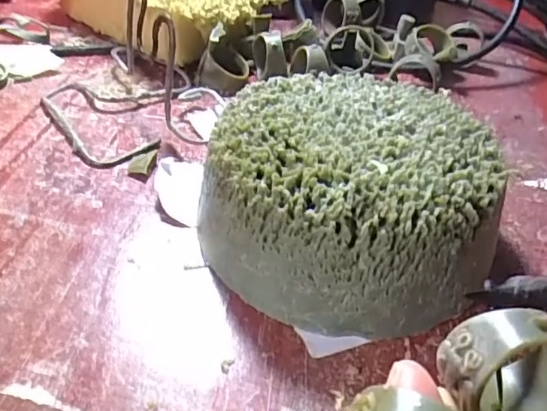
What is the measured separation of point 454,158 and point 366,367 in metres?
0.07

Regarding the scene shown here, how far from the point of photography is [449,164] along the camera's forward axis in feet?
0.57

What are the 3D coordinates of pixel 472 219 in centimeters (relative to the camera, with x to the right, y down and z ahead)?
(6.0, 0.4, 16.6)

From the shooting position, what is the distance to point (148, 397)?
0.16m

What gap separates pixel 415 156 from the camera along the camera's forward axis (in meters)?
0.18

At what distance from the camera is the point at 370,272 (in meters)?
0.16

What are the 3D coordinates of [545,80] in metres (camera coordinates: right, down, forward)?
(0.165, -0.076, 0.334)

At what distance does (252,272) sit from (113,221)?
67 mm

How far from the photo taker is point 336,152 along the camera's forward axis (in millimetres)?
175

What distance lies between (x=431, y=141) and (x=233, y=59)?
0.513 ft

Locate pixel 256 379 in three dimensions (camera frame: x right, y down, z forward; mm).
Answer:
(-5, 51, 163)

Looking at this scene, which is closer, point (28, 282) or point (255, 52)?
point (28, 282)

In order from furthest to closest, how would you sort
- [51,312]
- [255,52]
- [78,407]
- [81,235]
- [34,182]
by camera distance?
[255,52]
[34,182]
[81,235]
[51,312]
[78,407]

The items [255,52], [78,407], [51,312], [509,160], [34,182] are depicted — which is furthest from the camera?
[255,52]

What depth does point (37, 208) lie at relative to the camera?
0.700 ft

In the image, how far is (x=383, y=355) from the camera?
0.571 feet

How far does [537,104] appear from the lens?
0.31 m

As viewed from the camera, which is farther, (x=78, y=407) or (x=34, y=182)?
(x=34, y=182)

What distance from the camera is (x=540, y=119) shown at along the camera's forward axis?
29.7 centimetres

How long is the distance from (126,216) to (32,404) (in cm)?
8.0

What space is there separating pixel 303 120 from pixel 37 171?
11.9cm

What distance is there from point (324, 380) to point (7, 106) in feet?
0.69

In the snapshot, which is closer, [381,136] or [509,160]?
[381,136]
